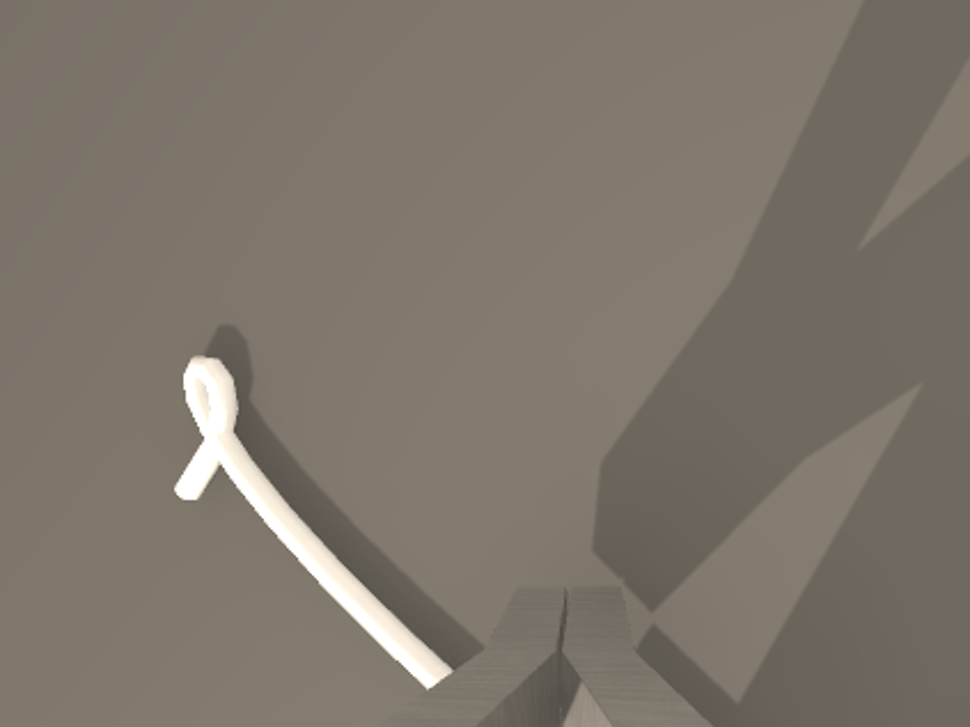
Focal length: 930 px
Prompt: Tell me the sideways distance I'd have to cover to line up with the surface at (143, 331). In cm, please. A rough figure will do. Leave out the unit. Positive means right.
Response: -9

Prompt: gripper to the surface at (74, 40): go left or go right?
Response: left

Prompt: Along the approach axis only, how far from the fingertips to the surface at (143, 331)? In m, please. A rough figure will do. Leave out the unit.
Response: 0.05

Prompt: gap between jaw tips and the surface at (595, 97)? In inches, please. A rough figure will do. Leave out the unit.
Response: 3

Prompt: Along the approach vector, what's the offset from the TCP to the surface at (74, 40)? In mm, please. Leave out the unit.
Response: 62

